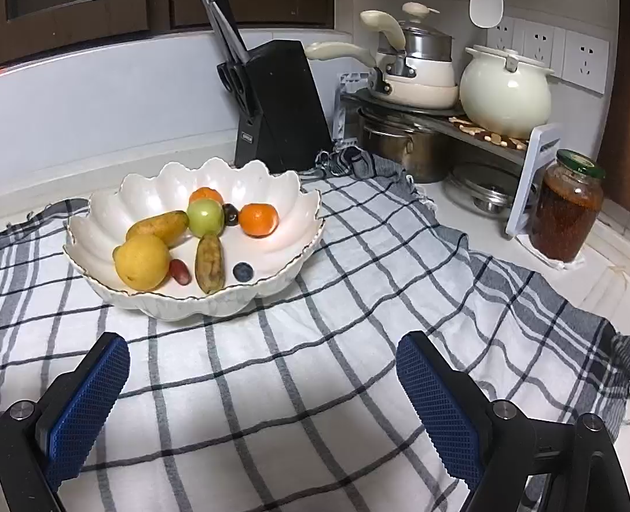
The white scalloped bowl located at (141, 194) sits 43.6 cm from the camera.
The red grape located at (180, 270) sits 35.0 cm from the camera.
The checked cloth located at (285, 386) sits 27.8 cm from the camera.
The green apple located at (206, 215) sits 40.1 cm from the camera.
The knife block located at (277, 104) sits 52.7 cm from the camera.
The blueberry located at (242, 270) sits 36.4 cm from the camera.
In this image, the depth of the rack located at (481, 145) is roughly 45.8 cm.
